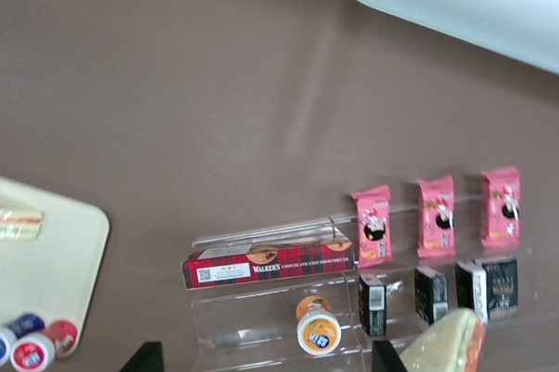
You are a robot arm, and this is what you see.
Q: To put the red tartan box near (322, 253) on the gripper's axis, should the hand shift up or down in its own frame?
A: down
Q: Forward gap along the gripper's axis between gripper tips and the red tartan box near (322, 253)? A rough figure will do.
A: 0.34 m
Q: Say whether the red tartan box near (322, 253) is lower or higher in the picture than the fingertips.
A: higher
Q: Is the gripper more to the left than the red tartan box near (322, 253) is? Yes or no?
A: yes
